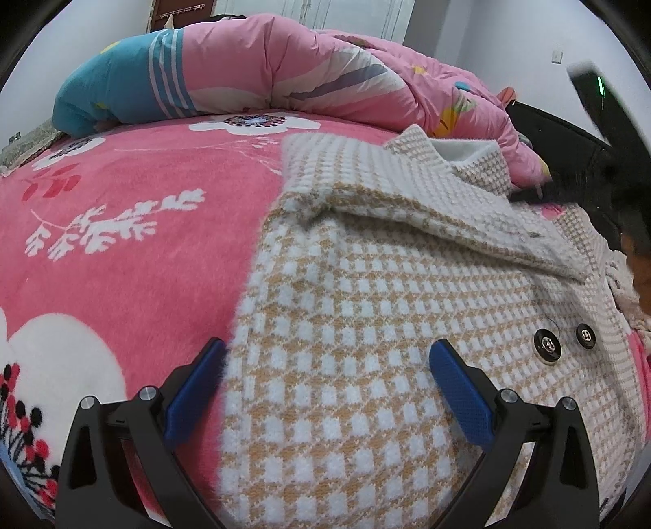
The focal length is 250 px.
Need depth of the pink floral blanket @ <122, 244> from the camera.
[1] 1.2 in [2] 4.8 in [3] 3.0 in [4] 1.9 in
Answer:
[2]
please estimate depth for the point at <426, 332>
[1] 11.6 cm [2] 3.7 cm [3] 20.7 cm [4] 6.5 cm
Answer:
[1]
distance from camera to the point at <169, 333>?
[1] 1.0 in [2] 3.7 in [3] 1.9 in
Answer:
[2]
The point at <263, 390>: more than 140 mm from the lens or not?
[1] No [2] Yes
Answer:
[1]
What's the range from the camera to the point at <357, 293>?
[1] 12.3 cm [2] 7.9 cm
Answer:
[1]
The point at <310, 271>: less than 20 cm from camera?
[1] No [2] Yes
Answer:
[2]
